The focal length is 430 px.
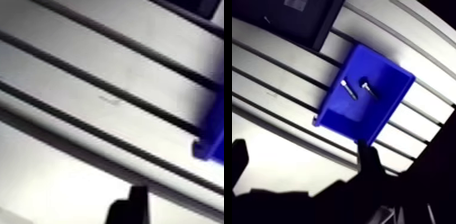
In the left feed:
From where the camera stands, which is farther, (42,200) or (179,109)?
(42,200)

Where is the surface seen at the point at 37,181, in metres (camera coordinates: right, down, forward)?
(-0.083, 0.076, 0.469)

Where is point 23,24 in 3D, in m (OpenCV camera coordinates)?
(-0.089, -0.087, 0.417)

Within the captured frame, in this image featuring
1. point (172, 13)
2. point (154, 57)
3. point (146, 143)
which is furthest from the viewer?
point (146, 143)

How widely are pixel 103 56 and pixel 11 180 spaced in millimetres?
175

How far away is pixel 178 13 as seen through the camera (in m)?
0.401

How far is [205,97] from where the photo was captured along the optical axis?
0.418m

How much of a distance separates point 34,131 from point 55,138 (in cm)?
2.4

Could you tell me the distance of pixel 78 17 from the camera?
0.415 meters

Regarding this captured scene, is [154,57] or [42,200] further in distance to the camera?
[42,200]

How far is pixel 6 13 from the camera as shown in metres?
0.415

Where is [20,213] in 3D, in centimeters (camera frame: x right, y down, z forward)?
(-10.9, 11.6, 49.0)

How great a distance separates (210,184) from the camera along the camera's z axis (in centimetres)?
46.3

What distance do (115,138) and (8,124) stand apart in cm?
11.5

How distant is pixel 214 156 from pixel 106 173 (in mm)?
117

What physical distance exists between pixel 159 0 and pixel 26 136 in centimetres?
19.7

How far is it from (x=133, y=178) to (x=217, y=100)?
12.3 cm

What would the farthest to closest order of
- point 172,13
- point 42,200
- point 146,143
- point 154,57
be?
point 42,200 → point 146,143 → point 154,57 → point 172,13

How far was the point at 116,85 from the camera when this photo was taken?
430mm

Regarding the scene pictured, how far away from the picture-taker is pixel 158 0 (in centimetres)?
36.5

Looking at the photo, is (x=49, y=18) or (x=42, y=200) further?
(x=42, y=200)

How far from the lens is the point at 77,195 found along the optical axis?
1.537 feet

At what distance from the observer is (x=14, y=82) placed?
44.1cm
